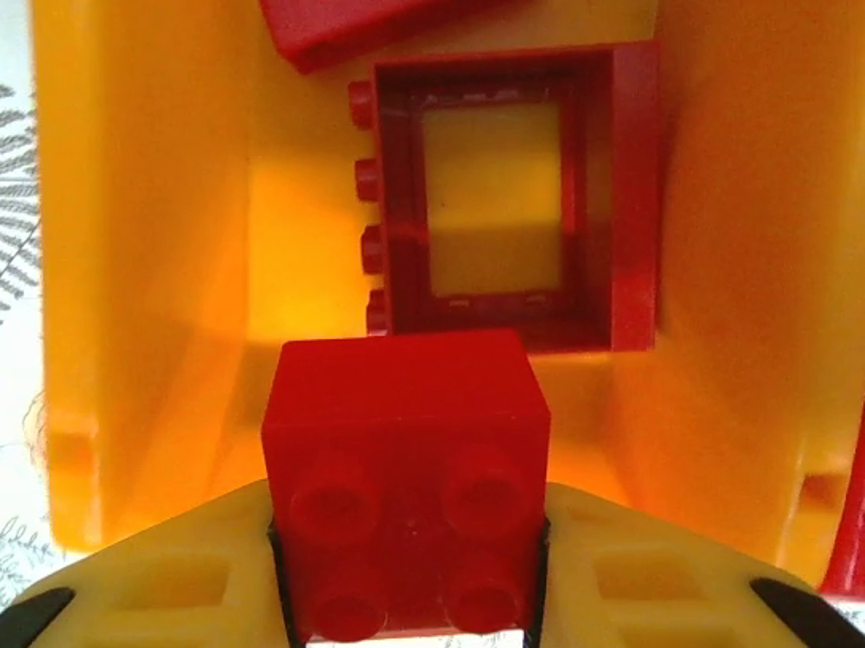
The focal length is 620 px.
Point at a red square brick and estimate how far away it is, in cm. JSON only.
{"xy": [410, 465], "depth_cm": 7.0}
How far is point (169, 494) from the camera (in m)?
0.117
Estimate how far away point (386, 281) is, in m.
0.127
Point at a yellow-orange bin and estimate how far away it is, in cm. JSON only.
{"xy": [121, 225], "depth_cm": 9.0}
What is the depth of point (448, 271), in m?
0.162
